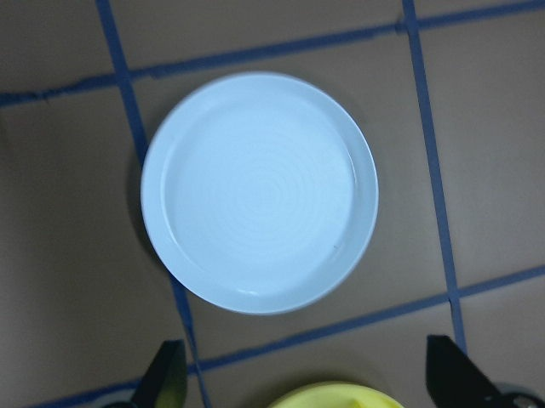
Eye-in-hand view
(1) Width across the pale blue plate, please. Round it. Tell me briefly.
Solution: The true width of the pale blue plate is 20 centimeters.
